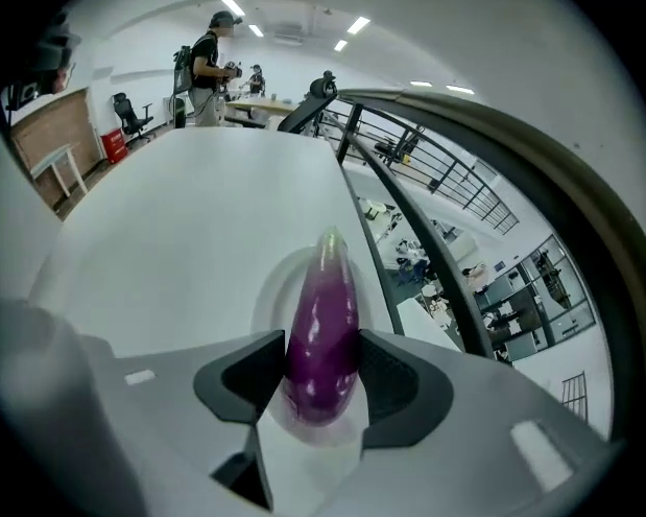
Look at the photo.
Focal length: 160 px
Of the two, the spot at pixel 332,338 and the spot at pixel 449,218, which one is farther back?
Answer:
The spot at pixel 449,218
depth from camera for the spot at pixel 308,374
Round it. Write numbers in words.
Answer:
Eight centimetres
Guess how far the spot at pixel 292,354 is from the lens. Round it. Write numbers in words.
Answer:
Nine centimetres
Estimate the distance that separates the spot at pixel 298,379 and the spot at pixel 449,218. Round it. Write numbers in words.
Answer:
Four hundred eight centimetres
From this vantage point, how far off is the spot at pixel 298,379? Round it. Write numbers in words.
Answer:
Eight centimetres
